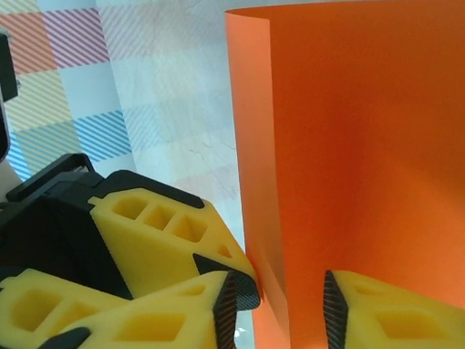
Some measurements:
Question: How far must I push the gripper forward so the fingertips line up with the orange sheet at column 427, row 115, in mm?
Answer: 22mm

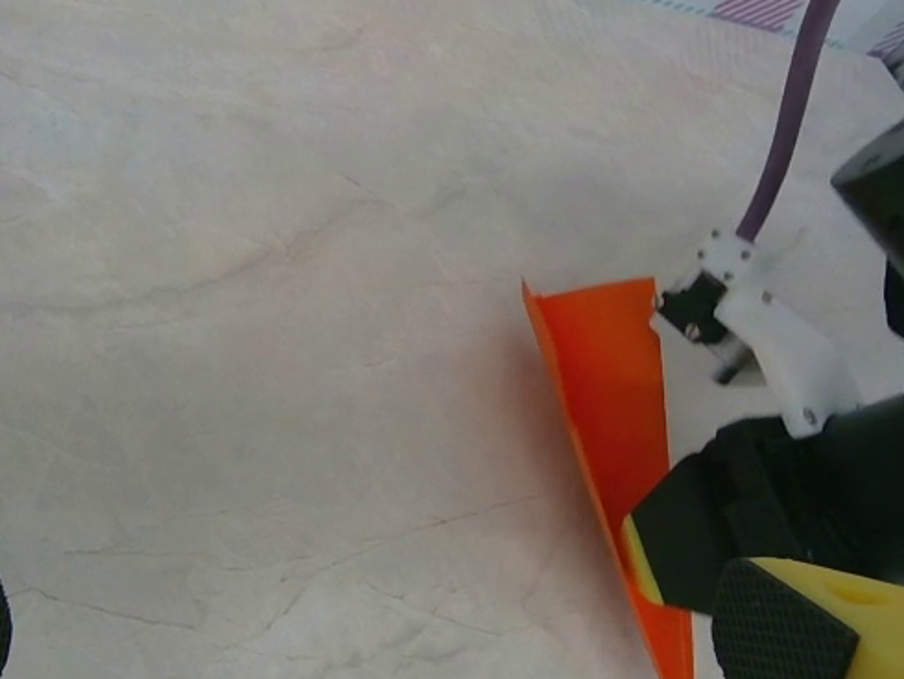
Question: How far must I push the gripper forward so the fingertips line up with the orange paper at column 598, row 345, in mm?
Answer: 236mm

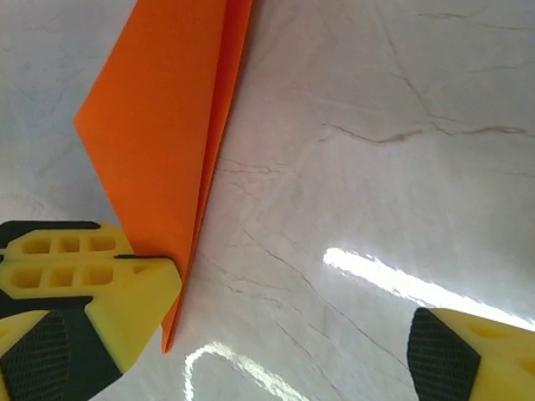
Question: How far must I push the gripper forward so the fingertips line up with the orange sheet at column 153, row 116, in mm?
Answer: 74mm

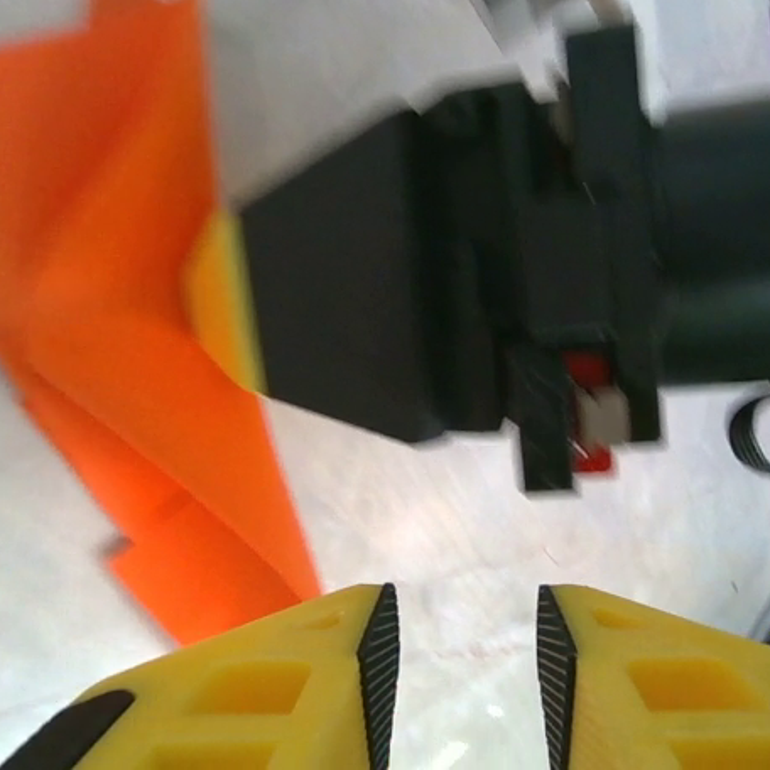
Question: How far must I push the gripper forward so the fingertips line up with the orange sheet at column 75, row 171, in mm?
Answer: 71mm

